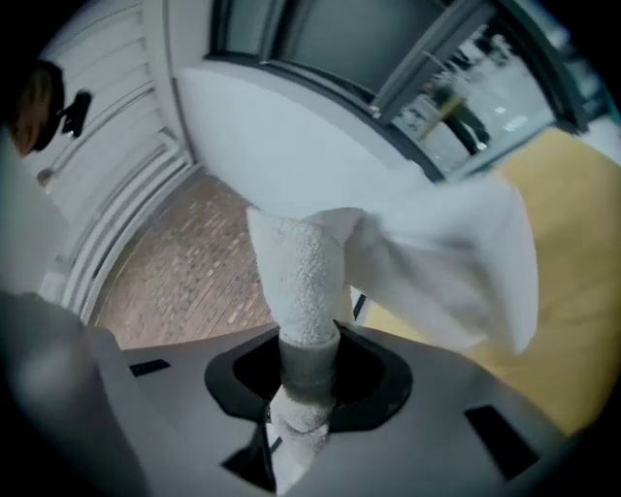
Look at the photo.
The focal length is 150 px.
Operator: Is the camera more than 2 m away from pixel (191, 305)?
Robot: No.
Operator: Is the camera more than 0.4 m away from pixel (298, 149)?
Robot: Yes.
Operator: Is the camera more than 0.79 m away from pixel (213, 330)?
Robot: Yes.
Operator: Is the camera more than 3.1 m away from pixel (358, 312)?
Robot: No.
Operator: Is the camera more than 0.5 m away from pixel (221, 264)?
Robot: Yes.
